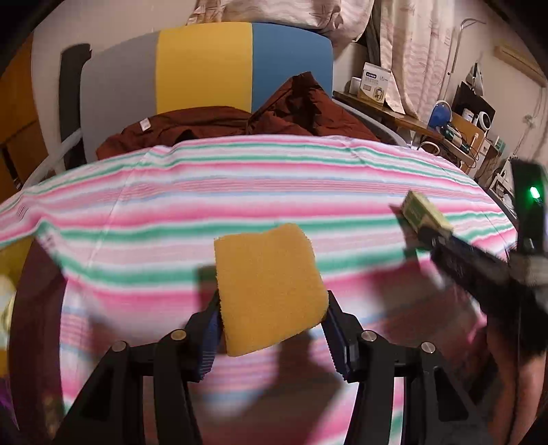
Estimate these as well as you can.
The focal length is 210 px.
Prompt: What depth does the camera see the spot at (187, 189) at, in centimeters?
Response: 20.7 centimeters

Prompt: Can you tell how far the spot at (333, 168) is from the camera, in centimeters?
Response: 27.6 centimeters

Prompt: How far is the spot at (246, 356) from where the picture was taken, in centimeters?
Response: 10.8 centimeters

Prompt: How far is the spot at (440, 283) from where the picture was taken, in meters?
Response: 0.157 meters

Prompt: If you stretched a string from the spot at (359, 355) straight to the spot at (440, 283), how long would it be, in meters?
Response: 0.164 meters

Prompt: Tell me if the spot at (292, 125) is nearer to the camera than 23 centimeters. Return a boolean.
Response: False

